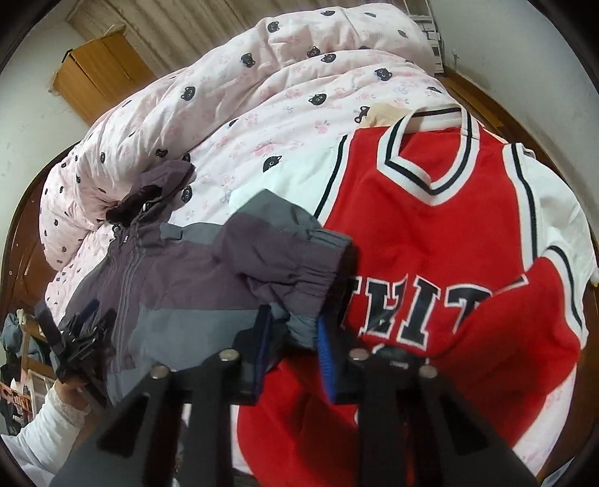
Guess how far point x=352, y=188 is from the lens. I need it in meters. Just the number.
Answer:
0.18
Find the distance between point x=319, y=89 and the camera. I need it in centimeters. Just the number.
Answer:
34
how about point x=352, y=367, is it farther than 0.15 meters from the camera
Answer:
nope
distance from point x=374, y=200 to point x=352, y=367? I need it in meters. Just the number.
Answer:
0.11
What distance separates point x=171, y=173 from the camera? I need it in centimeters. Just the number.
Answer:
34
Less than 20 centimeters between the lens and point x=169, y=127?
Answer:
nope
